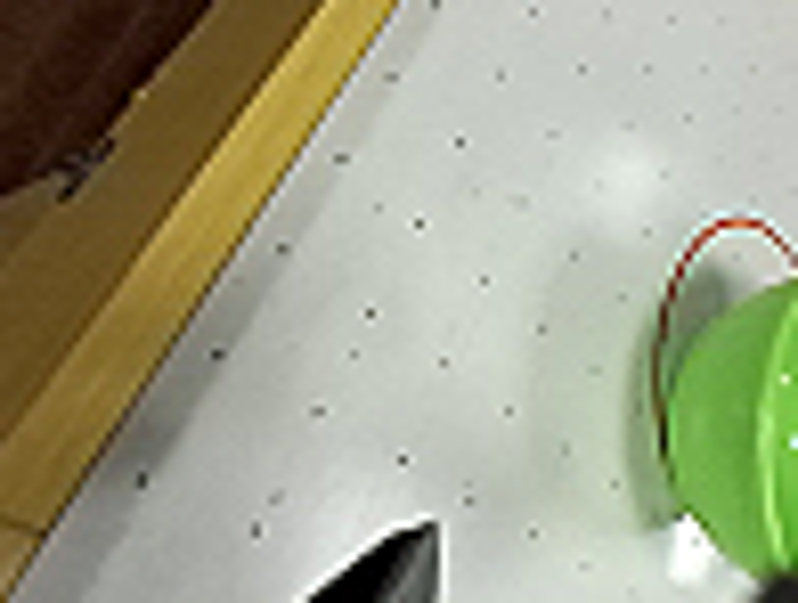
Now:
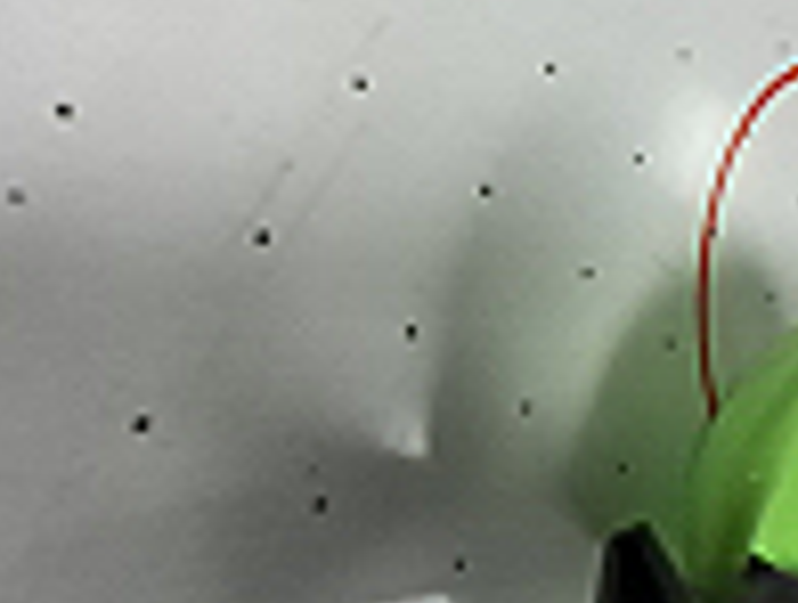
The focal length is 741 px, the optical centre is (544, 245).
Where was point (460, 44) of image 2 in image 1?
[532, 253]
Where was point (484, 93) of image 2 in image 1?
[544, 278]
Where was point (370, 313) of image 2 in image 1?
[493, 406]
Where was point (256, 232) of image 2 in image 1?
[445, 368]
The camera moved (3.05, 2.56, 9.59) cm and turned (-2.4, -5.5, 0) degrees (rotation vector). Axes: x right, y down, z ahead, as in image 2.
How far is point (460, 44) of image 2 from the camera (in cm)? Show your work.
Same point in image 1: (532, 253)
Lens distortion: small
Without the rotation = (532, 253) rotated by (2.4, 5.5, 0) degrees = (603, 222)
Parallax in y = 222 - 44 = 178 px
Pixels from centre = 222 - 245 = -23 px
Depth = (focal length · move down - pixels from centre · move ahead) / parallax = (741 · 2.56 - (-23) · 9.59) / 178 = (1896.96 - (-220.57)) / 178 = 2117.53 / 178 = 11.9 cm
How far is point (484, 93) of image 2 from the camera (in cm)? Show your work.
Same point in image 1: (544, 278)
Lens distortion: small
Without the rotation = (544, 278) rotated by (2.4, 5.5, 0) degrees = (615, 247)
Parallax in y = 247 - 93 = 154 px
Pixels from centre = 247 - 245 = 2 px
Depth = (focal length · move down - pixels from centre · move ahead) / parallax = (741 · 2.56 - 2 · 9.59) / 154 = (1896.96 - 19.18) / 154 = 1877.78 / 154 = 12.2 cm
